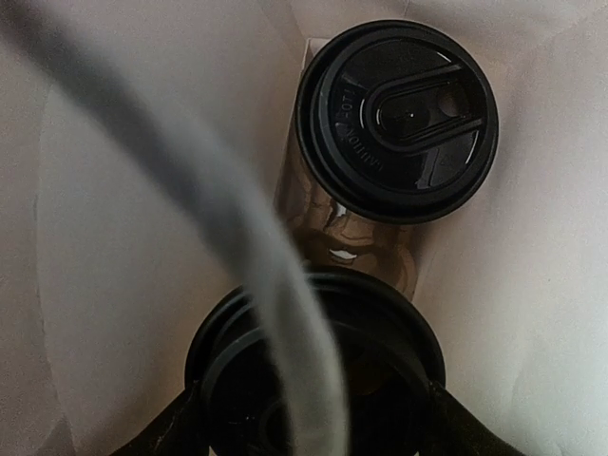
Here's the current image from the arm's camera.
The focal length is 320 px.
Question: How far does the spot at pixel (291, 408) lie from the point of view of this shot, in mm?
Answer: 82

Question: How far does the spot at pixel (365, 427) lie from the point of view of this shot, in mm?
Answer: 80

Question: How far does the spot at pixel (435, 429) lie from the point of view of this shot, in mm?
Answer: 65

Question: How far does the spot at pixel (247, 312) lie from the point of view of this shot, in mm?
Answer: 84

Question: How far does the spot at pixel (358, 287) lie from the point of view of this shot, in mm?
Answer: 90

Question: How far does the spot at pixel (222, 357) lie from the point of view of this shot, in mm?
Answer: 76

